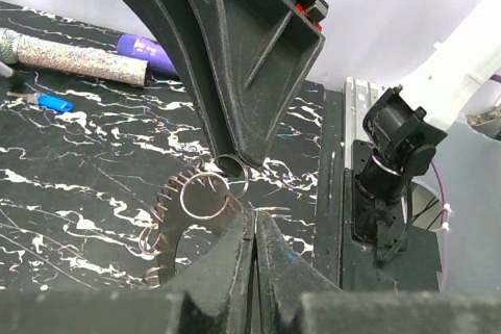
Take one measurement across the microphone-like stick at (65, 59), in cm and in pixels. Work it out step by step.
Actual size ~ 3.9 cm
Edges: (63, 71), (68, 46)
Size in pixels = sqrt((68 - 63)**2 + (71 - 46)**2) = 25 px
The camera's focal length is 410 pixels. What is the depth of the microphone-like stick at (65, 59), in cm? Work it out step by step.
Distance from the camera = focal length * actual size / size in pixels = 410 * 3.9 / 25 = 64.0 cm
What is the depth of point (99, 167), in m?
0.506
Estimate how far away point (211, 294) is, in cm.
7.5
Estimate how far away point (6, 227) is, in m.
0.420
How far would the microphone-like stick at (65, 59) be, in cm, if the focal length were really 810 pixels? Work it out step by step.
Distance from the camera = focal length * actual size / size in pixels = 810 * 3.9 / 25 = 126.4 cm
